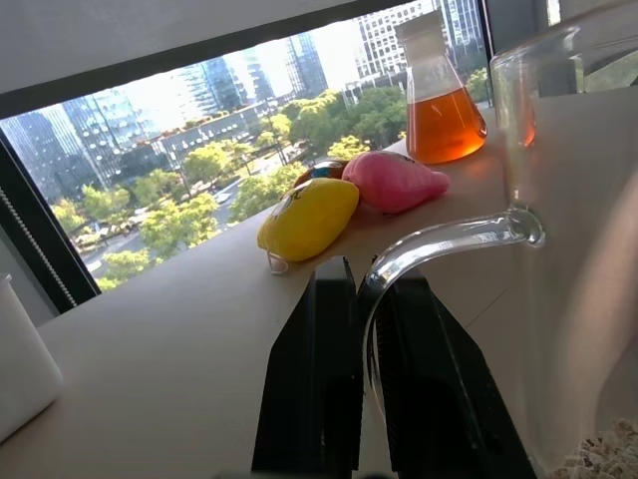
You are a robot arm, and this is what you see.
- The spot at x=422, y=192 and the spot at x=439, y=243: which one is nearer to the camera?
- the spot at x=439, y=243
- what is distance of the spot at x=442, y=157 to the camera
No need to be exact.
- 48 cm
- Can you tell how far the spot at x=480, y=163 is from the camera? No need to be exact.
- 45 cm
- i need the depth for the spot at x=410, y=287
No need to be exact.
- 8 cm
- Taking depth into account, what's the distance between the spot at x=410, y=287 and the spot at x=442, y=157? No need to be exact.
- 43 cm
- What's the range from the camera to the spot at x=363, y=193? No need to be exact.
- 38 cm
- quick q: the spot at x=18, y=80 under 80 cm from the cam? (yes/no)
- yes
- How far is the spot at x=480, y=163 from the spot at x=363, y=193? No need to be exact.
- 16 cm
